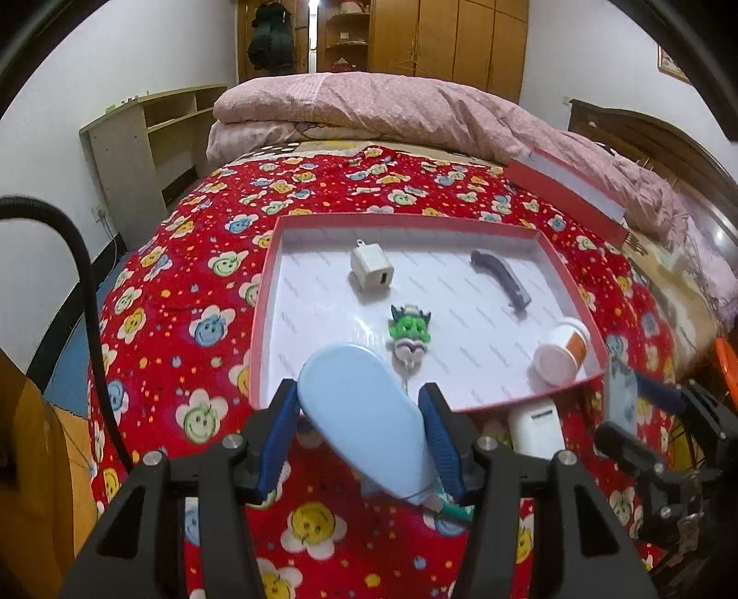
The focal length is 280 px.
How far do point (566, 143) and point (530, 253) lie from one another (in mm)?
720

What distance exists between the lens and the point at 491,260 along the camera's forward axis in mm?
249

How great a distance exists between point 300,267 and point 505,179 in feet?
1.695

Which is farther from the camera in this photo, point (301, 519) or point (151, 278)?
point (151, 278)

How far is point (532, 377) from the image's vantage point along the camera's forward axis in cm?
19.3

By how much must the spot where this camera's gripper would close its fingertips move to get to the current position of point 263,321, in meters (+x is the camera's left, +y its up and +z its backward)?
(0.064, 0.030, -0.055)

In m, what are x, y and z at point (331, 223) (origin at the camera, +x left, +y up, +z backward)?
(0.023, 0.083, -0.248)

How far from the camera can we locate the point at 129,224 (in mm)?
1024

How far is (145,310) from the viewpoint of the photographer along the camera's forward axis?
8.03 inches

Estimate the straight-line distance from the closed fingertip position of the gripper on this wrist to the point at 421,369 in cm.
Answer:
7.9

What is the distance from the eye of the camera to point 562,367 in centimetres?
16.5

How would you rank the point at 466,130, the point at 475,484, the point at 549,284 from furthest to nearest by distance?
the point at 466,130
the point at 549,284
the point at 475,484

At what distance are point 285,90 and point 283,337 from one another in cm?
75.7

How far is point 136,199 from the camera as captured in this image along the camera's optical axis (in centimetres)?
94.4

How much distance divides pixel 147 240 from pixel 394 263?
143.3 centimetres

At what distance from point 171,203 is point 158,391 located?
1.957 meters

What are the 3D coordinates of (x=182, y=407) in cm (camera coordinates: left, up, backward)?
(12.4, -6.5, -16.5)

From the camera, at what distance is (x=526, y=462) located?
6.8cm

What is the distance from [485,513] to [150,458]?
0.093 m

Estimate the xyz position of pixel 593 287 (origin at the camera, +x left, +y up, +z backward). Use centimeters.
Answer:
(-29.2, 3.4, -25.6)

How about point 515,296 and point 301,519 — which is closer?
point 301,519

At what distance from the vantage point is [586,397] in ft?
0.589

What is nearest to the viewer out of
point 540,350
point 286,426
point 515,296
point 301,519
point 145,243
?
point 286,426

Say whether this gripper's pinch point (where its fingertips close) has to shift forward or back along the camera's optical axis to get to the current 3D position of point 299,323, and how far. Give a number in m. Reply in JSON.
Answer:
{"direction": "forward", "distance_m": 0.080}

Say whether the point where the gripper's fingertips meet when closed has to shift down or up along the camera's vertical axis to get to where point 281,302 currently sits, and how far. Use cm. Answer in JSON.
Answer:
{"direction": "up", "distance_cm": 4.5}

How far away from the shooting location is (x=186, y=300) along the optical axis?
21.8 centimetres
